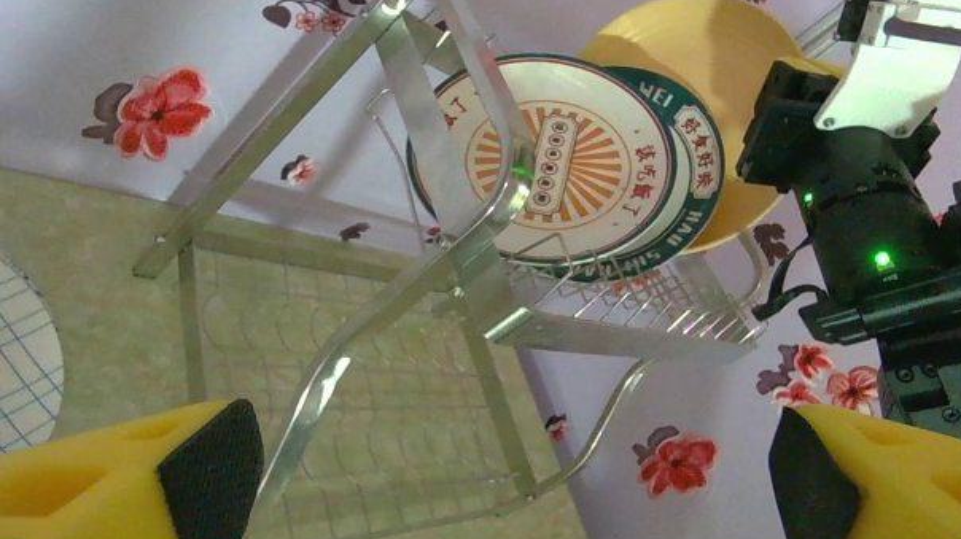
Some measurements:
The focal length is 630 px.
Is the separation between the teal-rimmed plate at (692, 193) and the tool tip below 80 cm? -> Yes
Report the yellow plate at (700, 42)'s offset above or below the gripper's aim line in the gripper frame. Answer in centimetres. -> 5.5 down
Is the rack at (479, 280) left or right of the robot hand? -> left
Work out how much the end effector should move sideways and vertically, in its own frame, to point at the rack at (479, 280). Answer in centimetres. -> 2.1 left, then 12.6 down
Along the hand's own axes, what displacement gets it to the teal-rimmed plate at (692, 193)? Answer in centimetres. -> 12.4 right, then 14.1 down, then 32.6 forward
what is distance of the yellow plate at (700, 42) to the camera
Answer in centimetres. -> 47.8
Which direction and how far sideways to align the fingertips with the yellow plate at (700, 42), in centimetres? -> 13.8 right
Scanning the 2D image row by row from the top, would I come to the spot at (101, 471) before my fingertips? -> No
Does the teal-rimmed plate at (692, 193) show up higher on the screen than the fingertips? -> Yes
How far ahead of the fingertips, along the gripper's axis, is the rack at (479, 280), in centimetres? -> 19.9
